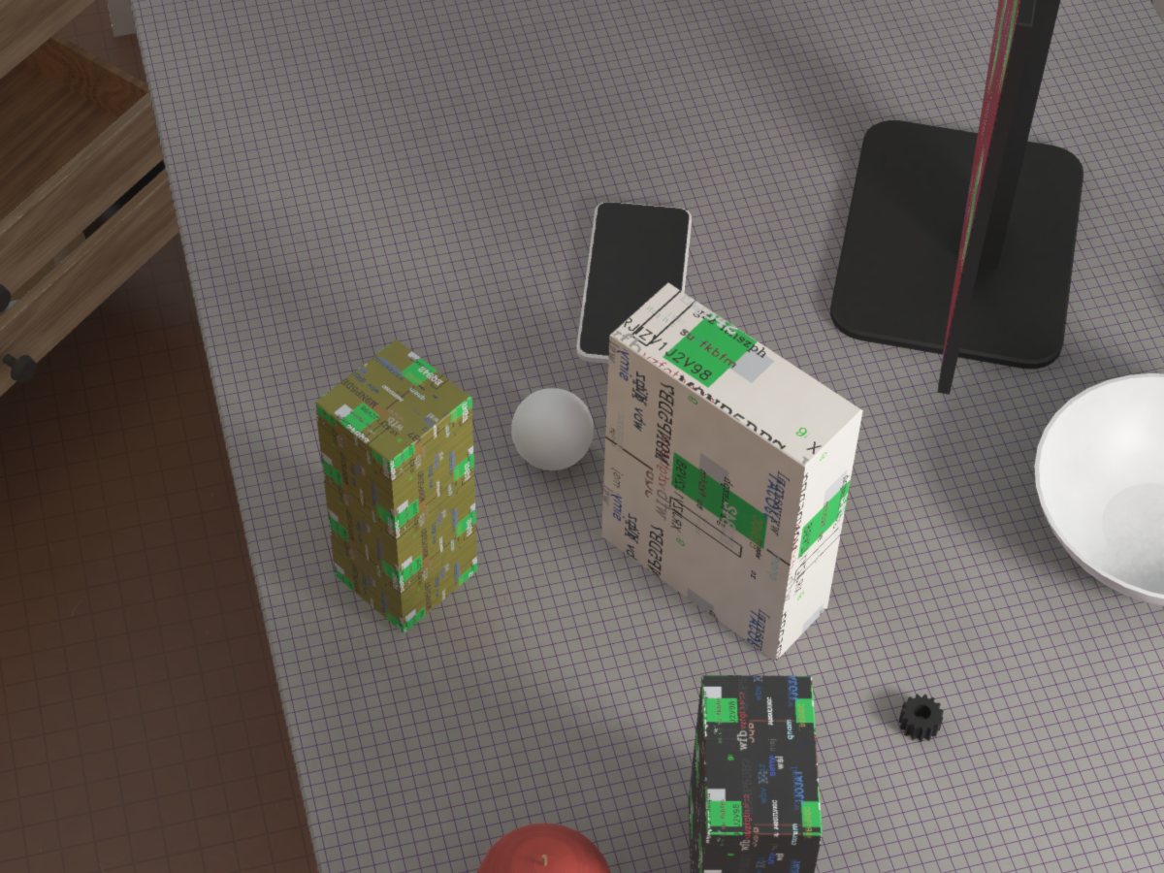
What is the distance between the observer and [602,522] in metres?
1.649

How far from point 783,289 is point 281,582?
1.436 ft

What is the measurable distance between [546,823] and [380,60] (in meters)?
0.719

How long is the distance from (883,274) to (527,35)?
1.213 ft

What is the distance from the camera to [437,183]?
6.090 feet

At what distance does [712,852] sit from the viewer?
4.516 feet

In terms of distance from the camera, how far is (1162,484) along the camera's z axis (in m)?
1.693

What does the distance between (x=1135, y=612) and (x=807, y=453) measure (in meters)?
0.328

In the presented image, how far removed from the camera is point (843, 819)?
5.048ft

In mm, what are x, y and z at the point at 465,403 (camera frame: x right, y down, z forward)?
(-71, -20, 1489)

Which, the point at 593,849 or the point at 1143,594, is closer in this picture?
the point at 593,849

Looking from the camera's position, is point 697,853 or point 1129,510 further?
point 1129,510

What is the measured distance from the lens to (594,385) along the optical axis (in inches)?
68.60

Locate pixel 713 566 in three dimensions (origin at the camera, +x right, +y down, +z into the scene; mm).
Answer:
(85, 85, 1583)

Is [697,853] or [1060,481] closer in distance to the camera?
[697,853]

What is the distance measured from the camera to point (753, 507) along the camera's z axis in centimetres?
150.1

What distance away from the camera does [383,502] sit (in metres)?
1.505
